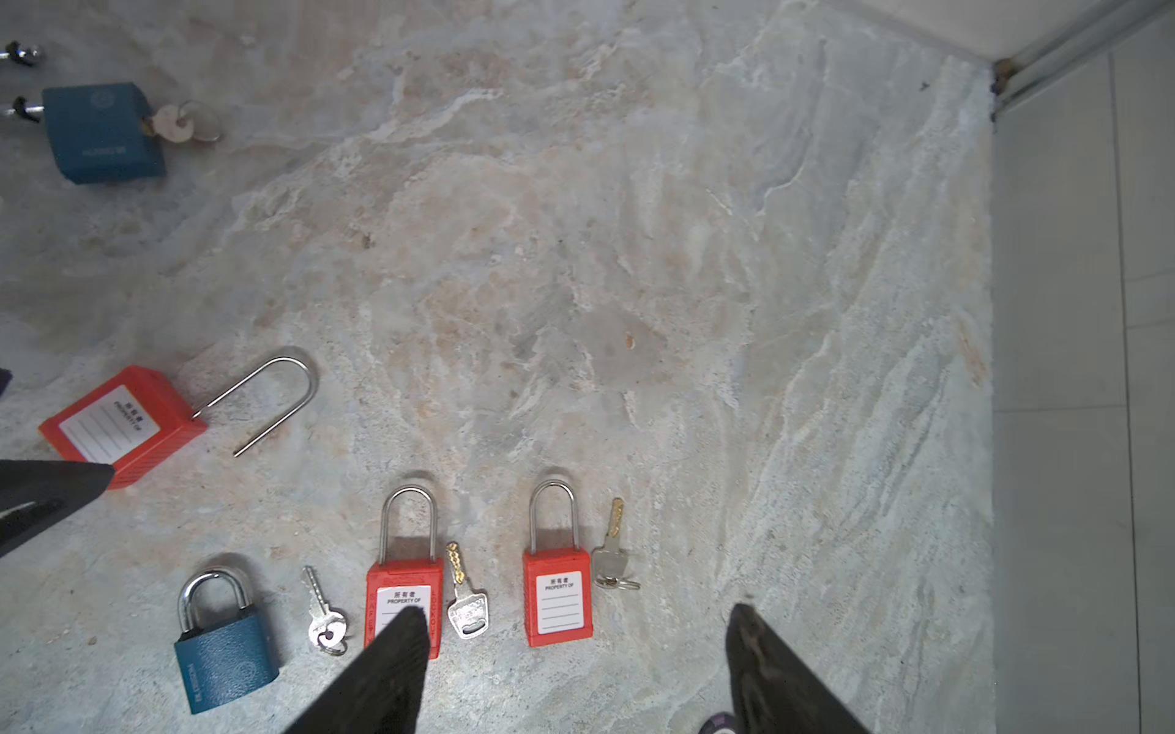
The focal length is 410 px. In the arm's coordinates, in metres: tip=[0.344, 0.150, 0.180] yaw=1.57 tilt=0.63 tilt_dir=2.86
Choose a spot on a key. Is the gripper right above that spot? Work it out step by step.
Key: at (467, 604)
Spot straight below the gripper: (507, 520)
Offset right in the image ≈ -0.023 m
Offset up in the image ≈ -0.044 m
Image right, in the arm's axes = (cos(yaw), sin(yaw)) = (cos(1.57), sin(1.57)) = (0.001, 1.000)
Image up, in the arm's axes = (-sin(yaw), cos(yaw)) = (-1.000, 0.001)
Move = offset right × image right + offset up × image up = -0.023 × (0.001, 1.000) + (-0.044) × (-1.000, 0.001) = (0.044, -0.023) m
Target = tip + move = (0.344, 0.150) + (0.044, -0.023) = (0.388, 0.127) m
Length of the move = √(0.044² + (-0.023)²) = 0.050 m
Lined up (within 0.02 m)? 0.050 ≥ 0.02, so no
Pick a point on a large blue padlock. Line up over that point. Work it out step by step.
Large blue padlock: at (101, 133)
Spot straight below the gripper: (507, 520)
Offset right in the image ≈ -0.211 m
Offset up in the image ≈ 0.193 m
Image right, in the arm's axes = (cos(yaw), sin(yaw)) = (cos(1.57), sin(1.57)) = (0.001, 1.000)
Image up, in the arm's axes = (-sin(yaw), cos(yaw)) = (-1.000, 0.001)
Move = offset right × image right + offset up × image up = -0.211 × (0.001, 1.000) + 0.193 × (-1.000, 0.001) = (-0.193, -0.211) m
Target = tip + move = (0.344, 0.150) + (-0.193, -0.211) = (0.151, -0.061) m
Length of the move = √((-0.193)² + (-0.211)²) = 0.286 m
Lined up to begin with (within 0.02 m)? 0.286 ≥ 0.02, so no
